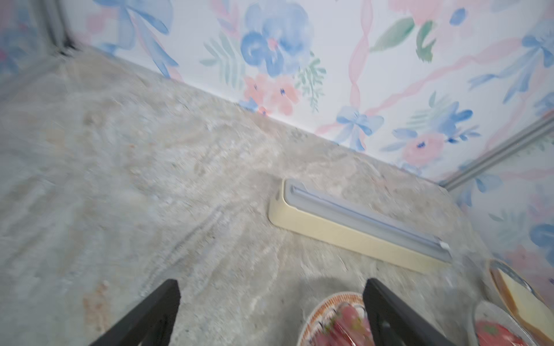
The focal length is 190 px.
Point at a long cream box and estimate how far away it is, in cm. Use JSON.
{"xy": [318, 215], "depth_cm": 28.5}
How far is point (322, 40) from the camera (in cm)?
41.1
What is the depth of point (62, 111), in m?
0.274
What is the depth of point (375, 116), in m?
0.545
